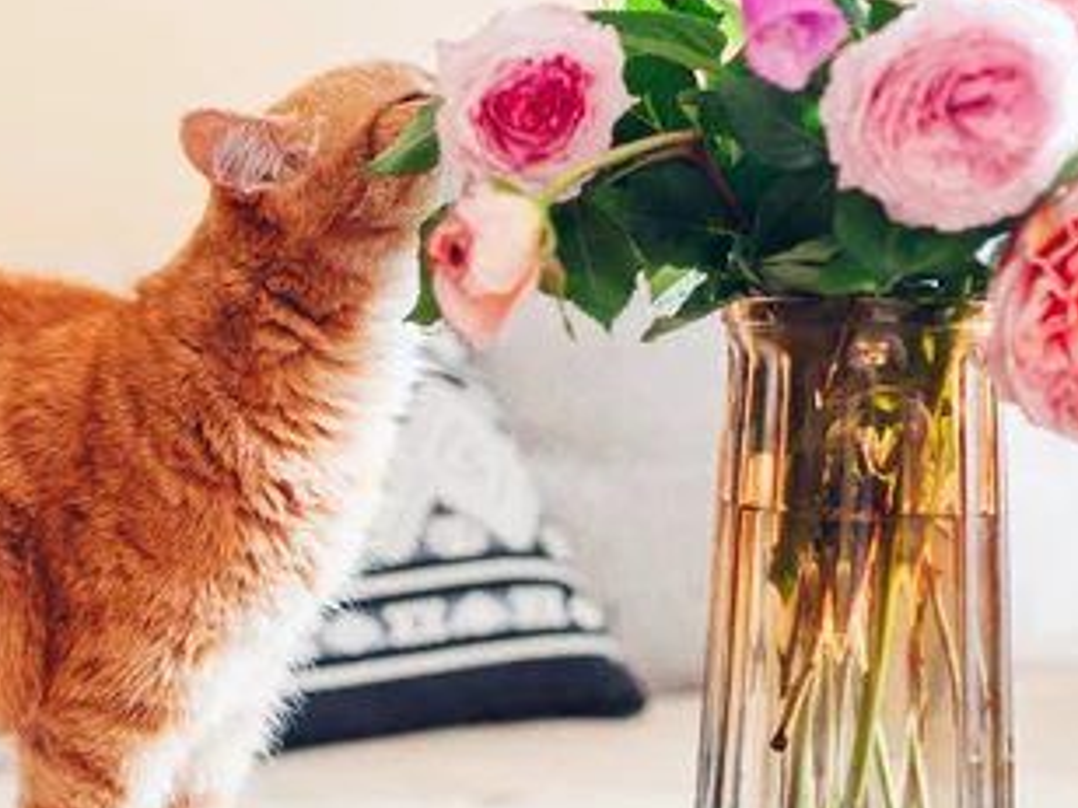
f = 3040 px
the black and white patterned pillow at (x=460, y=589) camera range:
1.60 m
